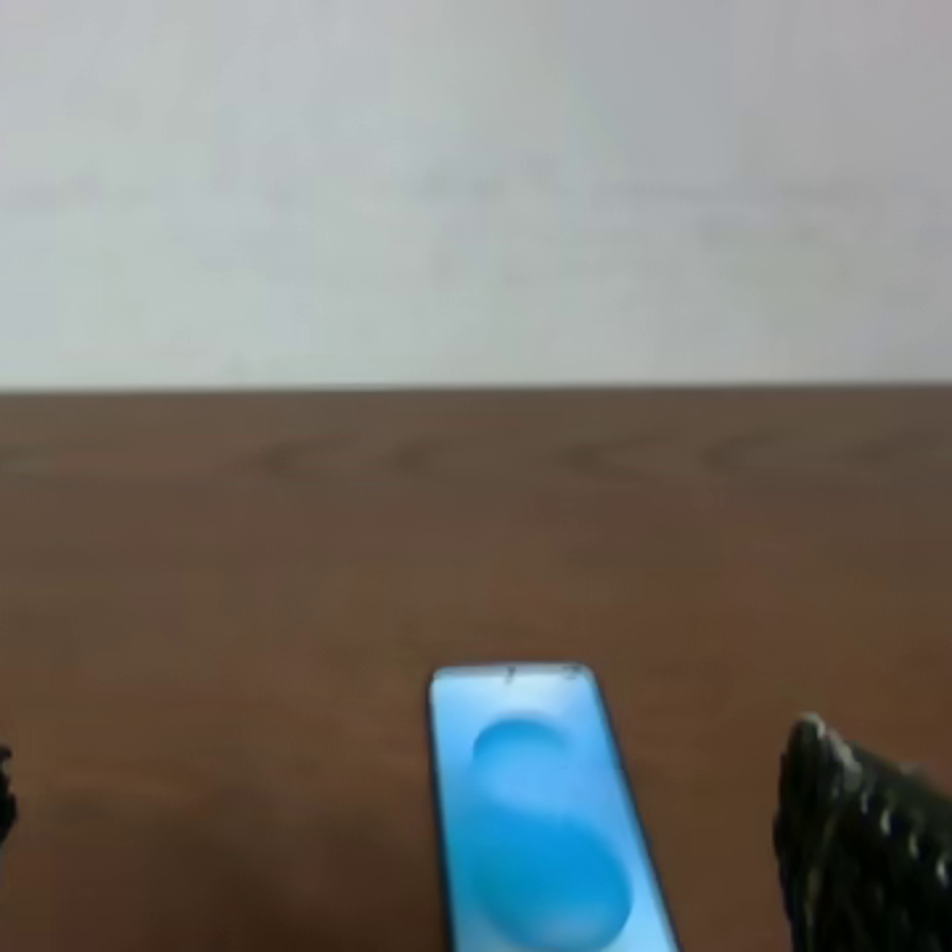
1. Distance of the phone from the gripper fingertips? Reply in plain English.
It measures 9.3 in.
